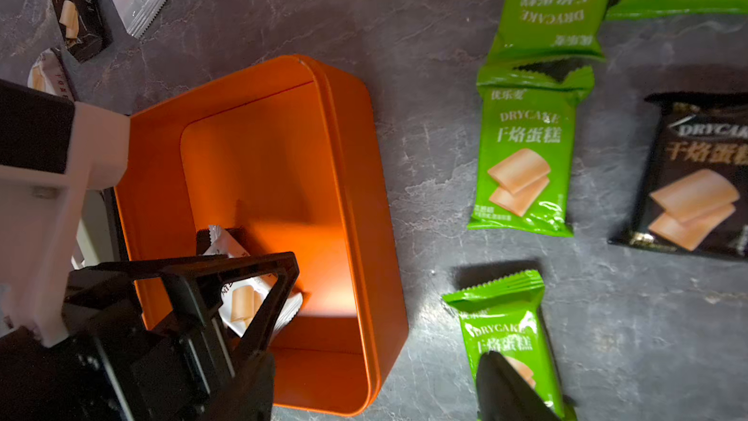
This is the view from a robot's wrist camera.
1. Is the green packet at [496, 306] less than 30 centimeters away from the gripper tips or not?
Yep.
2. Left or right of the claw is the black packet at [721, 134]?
The answer is right.
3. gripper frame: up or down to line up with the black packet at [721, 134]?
It's up.
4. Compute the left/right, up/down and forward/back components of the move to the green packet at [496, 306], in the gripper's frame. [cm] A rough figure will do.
You'd move 7 centimeters to the right, 5 centimeters down and 7 centimeters forward.
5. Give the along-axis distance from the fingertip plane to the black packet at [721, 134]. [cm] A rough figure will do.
Roughly 6 centimeters.
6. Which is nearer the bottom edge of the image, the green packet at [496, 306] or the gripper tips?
The gripper tips are nearer the bottom of the image than the green packet at [496, 306].
